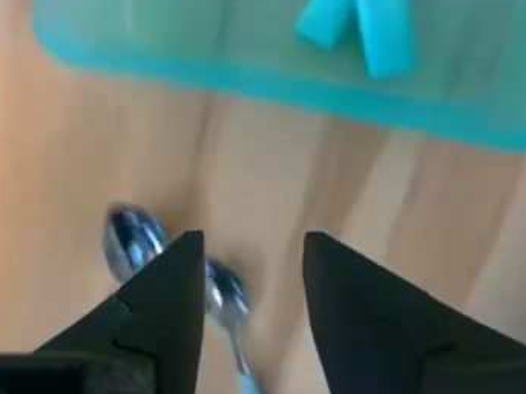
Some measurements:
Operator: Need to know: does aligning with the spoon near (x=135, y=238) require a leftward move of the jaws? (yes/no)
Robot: yes
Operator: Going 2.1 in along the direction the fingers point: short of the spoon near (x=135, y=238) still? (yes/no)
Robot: yes
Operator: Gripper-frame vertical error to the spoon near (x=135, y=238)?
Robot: down 2.5 in
